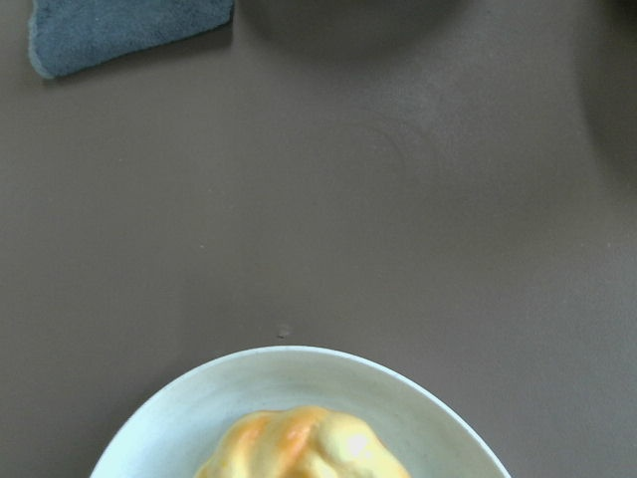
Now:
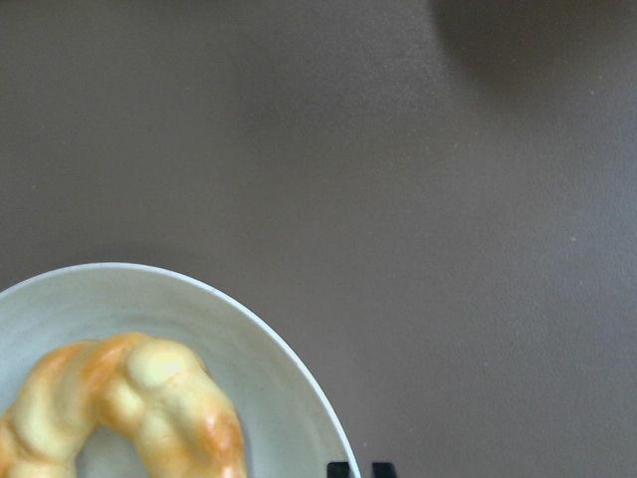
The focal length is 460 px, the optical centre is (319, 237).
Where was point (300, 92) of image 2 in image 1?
[448, 174]
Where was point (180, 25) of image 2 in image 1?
[328, 98]
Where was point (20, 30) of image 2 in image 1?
[162, 86]
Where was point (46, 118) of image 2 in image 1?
[192, 176]
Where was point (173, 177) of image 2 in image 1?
[322, 245]
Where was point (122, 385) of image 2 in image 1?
[316, 459]
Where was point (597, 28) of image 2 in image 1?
out of view
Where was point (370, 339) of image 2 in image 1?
[517, 414]
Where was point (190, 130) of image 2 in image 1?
[339, 201]
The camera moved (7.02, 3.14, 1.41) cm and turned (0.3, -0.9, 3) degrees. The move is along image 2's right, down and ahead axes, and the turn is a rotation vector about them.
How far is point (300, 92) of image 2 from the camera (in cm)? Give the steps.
Same point in image 1: (448, 174)
Lens distortion: small
Without the rotation = (448, 174) rotated by (-0.3, 0.9, -3) degrees = (452, 169)
Shift in x = 452 - 300 = 152 px
Pixels from centre = 452 - 319 = 133 px
Depth = (focal length × move right - pixels from centre × move ahead) / shift = (460 × 7.02 - 133 × 1.41) / 152 = (3229.2 - 187.53) / 152 = 3041.67 / 152 = 20.0 cm
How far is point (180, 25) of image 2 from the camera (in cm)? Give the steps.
Same point in image 1: (328, 98)
Lens distortion: small
Without the rotation = (328, 98) rotated by (-0.3, 0.9, -3) degrees = (328, 100)
Shift in x = 328 - 180 = 148 px
Pixels from centre = 328 - 319 = 9 px
Depth = (focal length × move right - pixels from centre × move ahead) / shift = (460 × 7.02 - 9 × 1.41) / 148 = (3229.2 - 12.69) / 148 = 3216.51 / 148 = 21.7 cm
